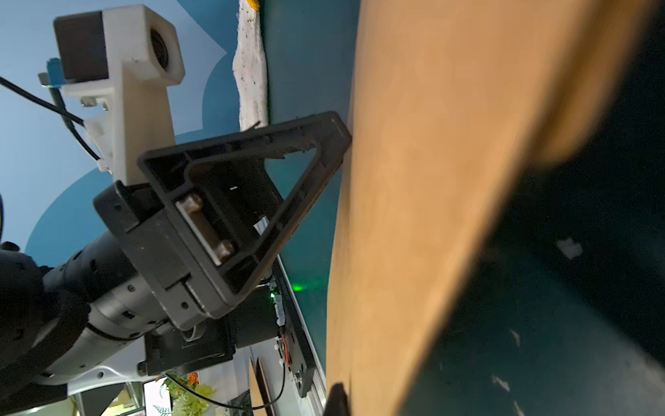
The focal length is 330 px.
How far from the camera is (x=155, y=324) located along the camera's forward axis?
18.0 centimetres

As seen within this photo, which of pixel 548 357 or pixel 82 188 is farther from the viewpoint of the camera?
pixel 82 188

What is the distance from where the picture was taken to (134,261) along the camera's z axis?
129 mm

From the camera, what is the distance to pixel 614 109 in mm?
81

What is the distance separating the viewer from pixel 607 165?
0.084 m

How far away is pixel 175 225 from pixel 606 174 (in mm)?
136

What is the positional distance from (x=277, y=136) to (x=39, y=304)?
0.135m

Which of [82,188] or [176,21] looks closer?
[176,21]

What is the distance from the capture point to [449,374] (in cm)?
15.0

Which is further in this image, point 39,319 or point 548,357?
point 39,319

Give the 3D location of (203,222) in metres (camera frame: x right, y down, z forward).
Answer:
(-0.050, 0.005, 0.132)

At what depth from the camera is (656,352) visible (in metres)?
0.078

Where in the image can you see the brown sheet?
(436, 196)

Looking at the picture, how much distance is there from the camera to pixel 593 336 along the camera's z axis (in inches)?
3.58

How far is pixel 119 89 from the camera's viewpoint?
15.6 cm

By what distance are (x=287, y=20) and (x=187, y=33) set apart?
0.964 feet

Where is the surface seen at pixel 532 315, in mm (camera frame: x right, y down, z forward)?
(67, 34, 108)

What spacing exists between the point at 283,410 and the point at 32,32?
1.984ft
